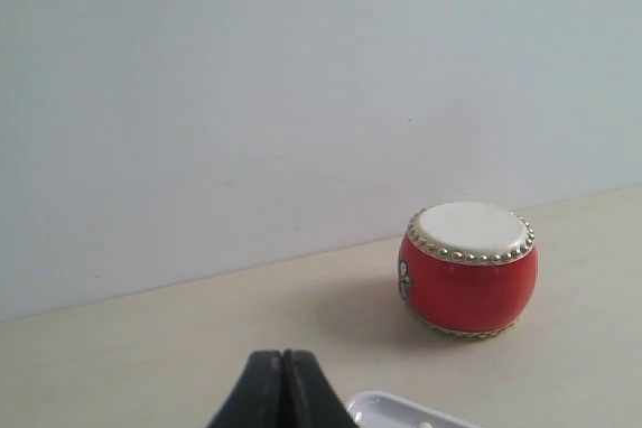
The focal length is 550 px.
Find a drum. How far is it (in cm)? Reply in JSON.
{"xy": [468, 252], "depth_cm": 53.4}
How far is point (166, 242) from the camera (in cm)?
67.1
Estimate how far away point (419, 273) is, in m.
0.564
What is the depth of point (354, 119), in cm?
66.3
